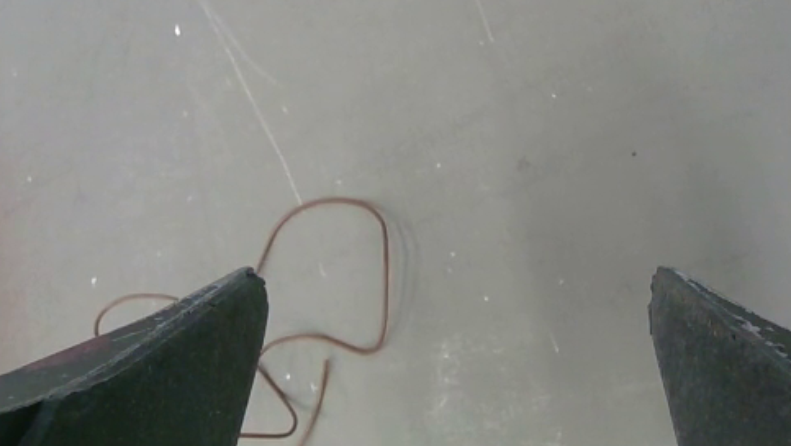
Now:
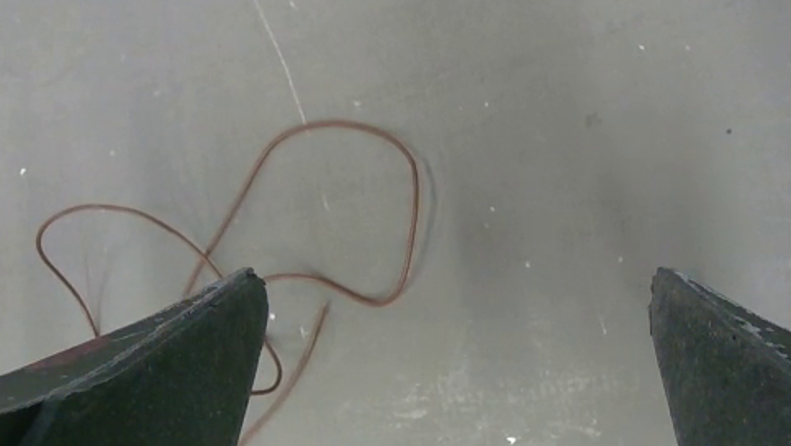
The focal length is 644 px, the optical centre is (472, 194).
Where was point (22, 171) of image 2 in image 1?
[93, 280]
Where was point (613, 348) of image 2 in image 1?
[566, 364]
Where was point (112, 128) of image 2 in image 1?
[158, 233]
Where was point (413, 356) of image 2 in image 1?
[403, 396]
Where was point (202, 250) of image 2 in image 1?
hidden
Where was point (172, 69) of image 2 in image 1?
[200, 177]
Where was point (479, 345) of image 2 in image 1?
[455, 377]
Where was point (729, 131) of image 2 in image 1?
[634, 154]
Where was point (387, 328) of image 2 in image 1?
[379, 373]
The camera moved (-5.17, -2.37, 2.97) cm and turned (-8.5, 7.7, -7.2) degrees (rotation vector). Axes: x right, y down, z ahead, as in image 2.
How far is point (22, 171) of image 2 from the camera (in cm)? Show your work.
Same point in image 1: (93, 280)
Lens distortion: small
Corrected for the turn = (93, 280) rotated by (8.5, -7.7, 7.2) degrees = (-35, 129)
Shift in x = -35 - 22 = -57 px
Pixels from centre = -35 - 472 = -507 px
Depth = (focal length * move right - pixels from centre * move ahead) / shift = (644 * (-5.17) - (-507) * 2.97) / (-57) = (-3329.48 - (-1505.79)) / (-57) = -1823.69 / (-57) = 32.0 cm
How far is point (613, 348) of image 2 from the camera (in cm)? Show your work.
Same point in image 1: (566, 364)
Lens distortion: small
Corrected for the turn = (566, 364) rotated by (8.5, -7.7, 7.2) degrees = (462, 269)
Shift in x = 462 - 613 = -151 px
Pixels from centre = 462 - 472 = -10 px
Depth = (focal length * move right - pixels from centre * move ahead) / shift = (644 * (-5.17) - (-10) * 2.97) / (-151) = (-3329.48 - (-29.7)) / (-151) = -3299.78 / (-151) = 21.9 cm
